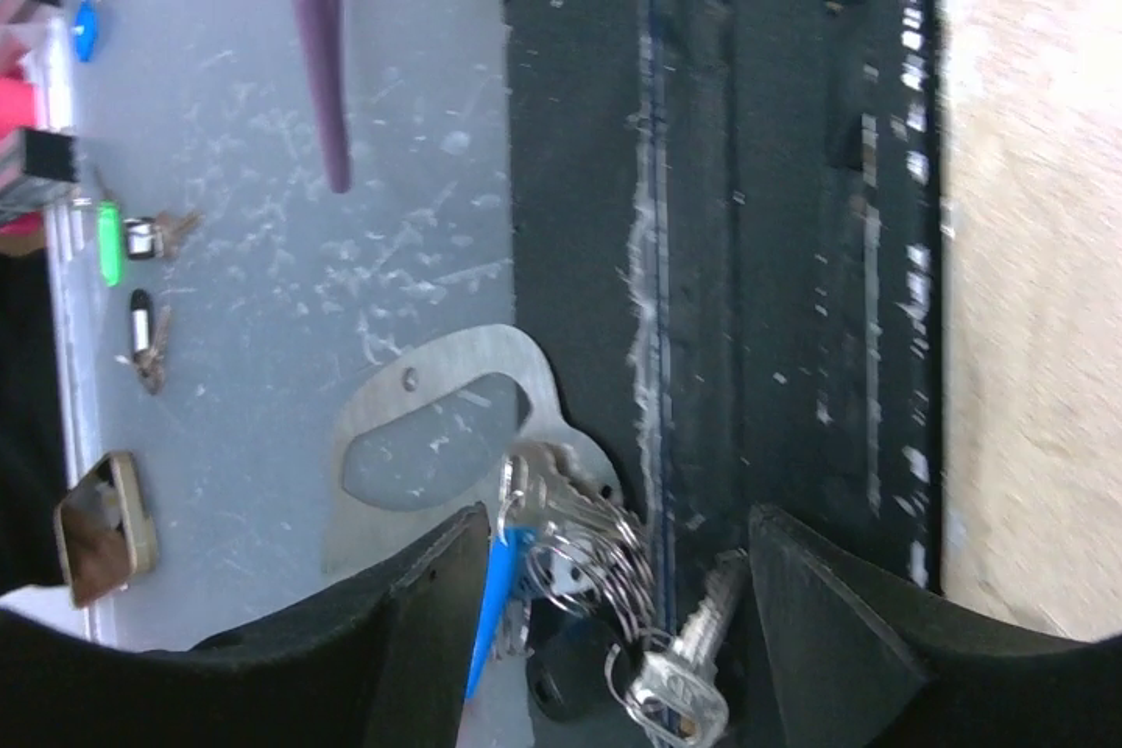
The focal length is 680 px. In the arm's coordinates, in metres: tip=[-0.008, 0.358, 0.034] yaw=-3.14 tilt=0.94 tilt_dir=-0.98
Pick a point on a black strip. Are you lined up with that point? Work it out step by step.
Black strip: pixel (767, 234)
Spot straight below the gripper: (675, 485)
Offset right in the image ≈ 0.023 m
Offset up in the image ≈ 0.059 m
Image right, in the arm's axes = (cos(yaw), sin(yaw)) = (cos(-3.14), sin(-3.14)) = (-1.000, -0.002)
Image up, in the arm's axes = (-sin(yaw), cos(yaw)) = (0.002, -1.000)
Move = offset right × image right + offset up × image up = 0.023 × (-1.000, -0.002) + 0.059 × (0.002, -1.000) = (-0.023, -0.059) m
New position = tip + move = (-0.008, 0.358) + (-0.023, -0.059) = (-0.031, 0.299) m
Distance to move = √((-0.023)² + (-0.059)²) = 0.063 m
Lined up (within 0.02 m)? 0.063 ≥ 0.02, so no
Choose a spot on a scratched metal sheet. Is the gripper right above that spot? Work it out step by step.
Scratched metal sheet: pixel (268, 187)
Spot straight below the gripper: (675, 485)
Offset right in the image ≈ -0.198 m
Offset up in the image ≈ 0.096 m
Image right, in the arm's axes = (cos(yaw), sin(yaw)) = (cos(-3.14), sin(-3.14)) = (-1.000, -0.002)
Image up, in the arm's axes = (-sin(yaw), cos(yaw)) = (0.002, -1.000)
Move = offset right × image right + offset up × image up = -0.198 × (-1.000, -0.002) + 0.096 × (0.002, -1.000) = (0.198, -0.096) m
New position = tip + move = (-0.008, 0.358) + (0.198, -0.096) = (0.190, 0.262) m
Distance to move = √(0.198² + (-0.096)²) = 0.220 m
Lined up (within 0.02 m)? 0.220 ≥ 0.02, so no
